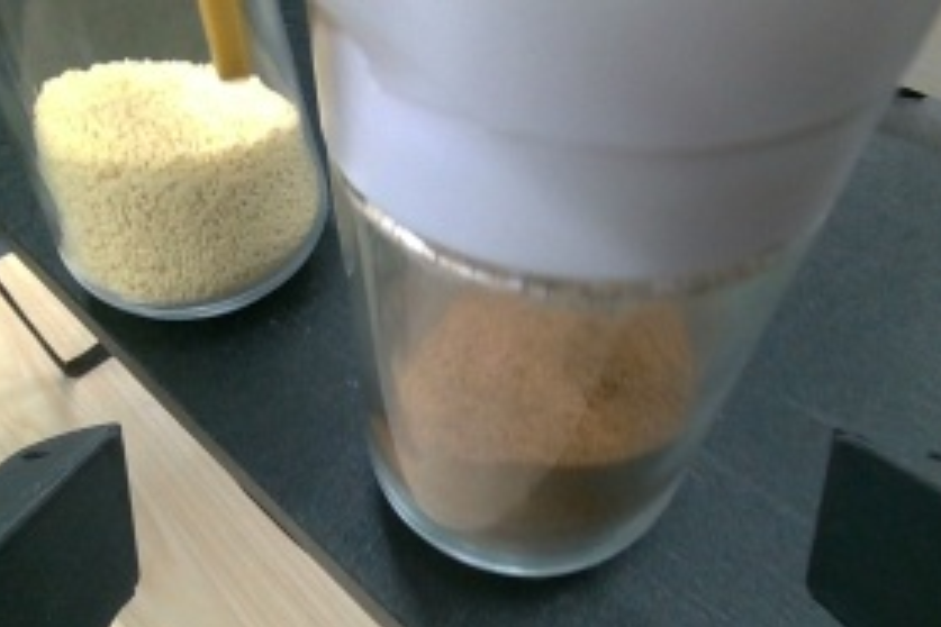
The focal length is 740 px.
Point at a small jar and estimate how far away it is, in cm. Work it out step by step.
Location: (163, 136)
Opposite edges: (30, 173), (300, 99)
Size in the image = sqrt((300 - 30)^2 + (173 - 99)^2) = 280 px
Actual size ≈ 6.0 cm
Depth = focal length * actual size / size in the image = 740 * 6.0 / 280 = 15.9 cm
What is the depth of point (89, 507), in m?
0.085
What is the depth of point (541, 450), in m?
0.102
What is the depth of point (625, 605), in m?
0.138
